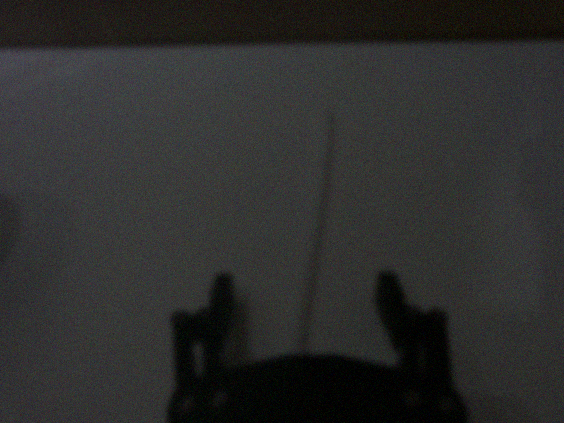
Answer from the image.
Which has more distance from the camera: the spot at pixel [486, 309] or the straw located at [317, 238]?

The straw located at [317, 238].

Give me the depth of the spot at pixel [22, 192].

24.0 centimetres.

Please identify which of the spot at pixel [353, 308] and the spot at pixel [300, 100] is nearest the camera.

The spot at pixel [353, 308].

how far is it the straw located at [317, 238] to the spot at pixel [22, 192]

20.8 centimetres.

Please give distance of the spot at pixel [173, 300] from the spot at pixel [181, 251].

3.1 centimetres.

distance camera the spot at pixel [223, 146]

25.8 centimetres.

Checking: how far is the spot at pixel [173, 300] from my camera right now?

18.3 centimetres.

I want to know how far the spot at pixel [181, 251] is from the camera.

20.3 centimetres.

